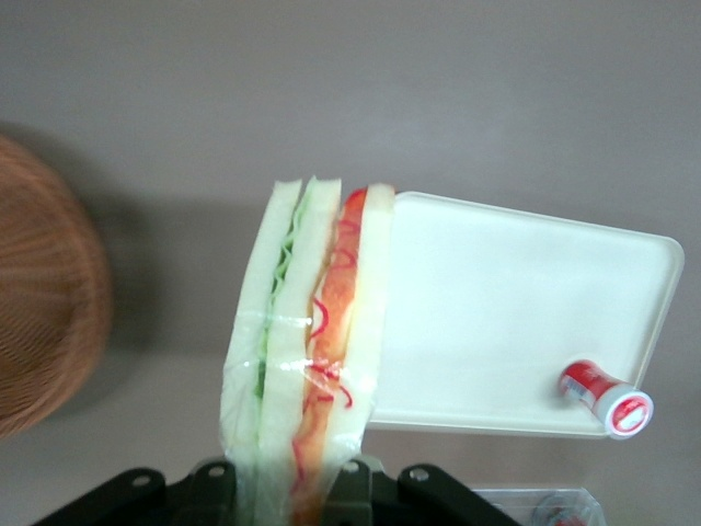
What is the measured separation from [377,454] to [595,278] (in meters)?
0.33

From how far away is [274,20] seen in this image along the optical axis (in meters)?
0.38

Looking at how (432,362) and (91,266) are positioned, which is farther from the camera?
(432,362)

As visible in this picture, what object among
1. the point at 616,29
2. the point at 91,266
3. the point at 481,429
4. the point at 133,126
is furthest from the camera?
the point at 481,429

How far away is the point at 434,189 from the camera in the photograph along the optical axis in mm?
442

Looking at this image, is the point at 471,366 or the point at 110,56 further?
the point at 471,366

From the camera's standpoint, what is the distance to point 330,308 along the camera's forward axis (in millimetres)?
123

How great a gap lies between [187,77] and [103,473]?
1.358 feet

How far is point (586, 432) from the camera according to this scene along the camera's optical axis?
1.766ft

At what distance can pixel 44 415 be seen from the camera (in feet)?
1.23

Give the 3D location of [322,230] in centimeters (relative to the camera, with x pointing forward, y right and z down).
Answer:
(13.9, -1.0, -1.2)

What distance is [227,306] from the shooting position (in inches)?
17.08

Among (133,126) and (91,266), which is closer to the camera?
(91,266)

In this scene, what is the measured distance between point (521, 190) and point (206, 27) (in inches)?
13.70

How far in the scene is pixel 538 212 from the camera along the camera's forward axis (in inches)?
18.34

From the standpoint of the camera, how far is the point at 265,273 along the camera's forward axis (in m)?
0.13

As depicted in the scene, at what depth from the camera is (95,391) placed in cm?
42.9

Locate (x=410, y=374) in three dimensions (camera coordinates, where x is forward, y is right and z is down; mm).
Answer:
(482, 64, 120)

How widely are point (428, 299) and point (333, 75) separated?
0.814ft

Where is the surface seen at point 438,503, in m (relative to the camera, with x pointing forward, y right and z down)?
(0.099, 0.020, 0.055)

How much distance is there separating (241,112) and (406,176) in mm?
172

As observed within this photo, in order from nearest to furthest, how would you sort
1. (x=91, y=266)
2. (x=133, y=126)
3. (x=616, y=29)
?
(x=91, y=266)
(x=133, y=126)
(x=616, y=29)

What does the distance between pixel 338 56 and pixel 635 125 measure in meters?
0.33
